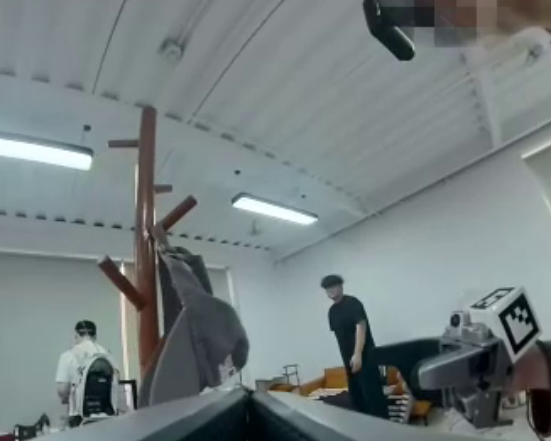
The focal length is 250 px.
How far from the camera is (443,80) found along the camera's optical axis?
2.000 metres

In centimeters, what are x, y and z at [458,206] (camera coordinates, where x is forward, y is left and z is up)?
(305.5, -238.3, 24.8)

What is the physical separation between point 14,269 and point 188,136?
2.700m

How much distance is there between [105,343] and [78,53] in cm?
304.4

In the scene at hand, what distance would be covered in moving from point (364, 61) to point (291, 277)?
3.635m

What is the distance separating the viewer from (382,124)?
7.981 ft

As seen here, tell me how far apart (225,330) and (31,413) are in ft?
11.404

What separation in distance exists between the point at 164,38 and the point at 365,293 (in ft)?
12.277

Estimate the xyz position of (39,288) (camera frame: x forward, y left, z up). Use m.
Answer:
(2.246, 2.839, -0.710)

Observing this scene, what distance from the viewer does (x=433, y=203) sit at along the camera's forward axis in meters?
3.292

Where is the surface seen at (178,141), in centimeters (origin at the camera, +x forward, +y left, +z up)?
(196.3, 76.2, 66.0)

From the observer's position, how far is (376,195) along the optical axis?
3.719 m

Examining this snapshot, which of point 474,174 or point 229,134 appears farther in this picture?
point 474,174

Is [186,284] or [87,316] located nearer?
[186,284]

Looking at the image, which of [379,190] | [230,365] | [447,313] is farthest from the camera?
[379,190]

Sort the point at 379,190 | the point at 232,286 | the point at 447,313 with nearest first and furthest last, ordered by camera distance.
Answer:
the point at 447,313 → the point at 379,190 → the point at 232,286

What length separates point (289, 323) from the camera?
4418 millimetres

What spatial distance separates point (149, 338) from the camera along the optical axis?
11.84 inches

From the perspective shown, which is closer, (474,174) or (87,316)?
(87,316)

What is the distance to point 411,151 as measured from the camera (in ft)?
9.465

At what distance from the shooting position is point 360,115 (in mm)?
2291

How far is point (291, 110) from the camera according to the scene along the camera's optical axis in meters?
2.097

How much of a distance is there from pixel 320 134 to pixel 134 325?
3.144m
